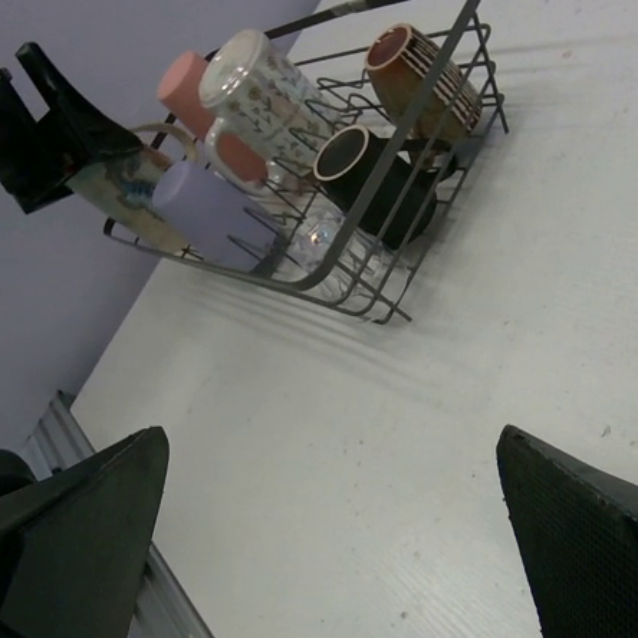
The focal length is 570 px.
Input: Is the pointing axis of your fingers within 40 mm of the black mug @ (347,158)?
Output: no
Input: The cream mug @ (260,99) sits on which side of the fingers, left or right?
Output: The cream mug @ (260,99)? left.
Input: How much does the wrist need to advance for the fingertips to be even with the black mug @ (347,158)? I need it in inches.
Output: 10.7 in or so.
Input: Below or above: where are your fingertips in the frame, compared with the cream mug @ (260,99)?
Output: The fingertips appear below the cream mug @ (260,99) in the frame.
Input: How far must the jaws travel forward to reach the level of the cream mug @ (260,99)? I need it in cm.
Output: 41.8 cm more.
